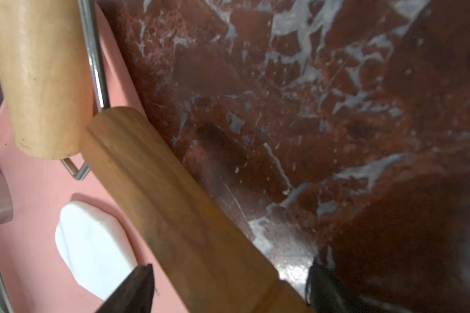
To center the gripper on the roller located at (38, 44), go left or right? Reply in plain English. Aligning the TCP with the roller located at (38, 44) requires a shift to the left.
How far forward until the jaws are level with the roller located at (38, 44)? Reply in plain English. In the pointing direction, the distance still to close between the jaws and the roller located at (38, 44) is 4.1 centimetres.
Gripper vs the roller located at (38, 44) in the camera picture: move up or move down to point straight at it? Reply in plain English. As shown by the wrist cam, the gripper reaches the roller located at (38, 44) in aim by moving up.
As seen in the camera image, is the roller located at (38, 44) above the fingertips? Yes.
